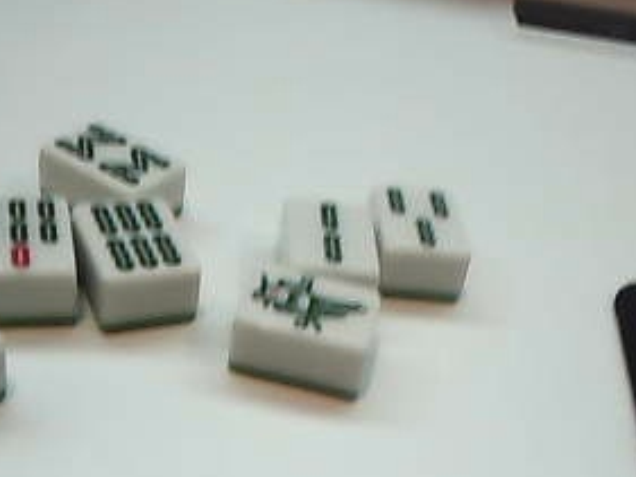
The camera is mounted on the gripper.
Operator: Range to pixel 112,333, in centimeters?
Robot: 33.6 cm
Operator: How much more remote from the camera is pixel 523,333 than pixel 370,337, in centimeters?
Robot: 5.0 cm
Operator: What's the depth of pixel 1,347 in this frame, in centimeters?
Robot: 29.2 cm
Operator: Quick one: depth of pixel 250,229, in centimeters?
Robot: 39.9 cm
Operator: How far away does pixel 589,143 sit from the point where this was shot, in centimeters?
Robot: 50.5 cm
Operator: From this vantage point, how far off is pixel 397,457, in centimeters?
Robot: 30.9 cm
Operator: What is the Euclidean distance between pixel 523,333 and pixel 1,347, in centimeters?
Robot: 18.2 cm
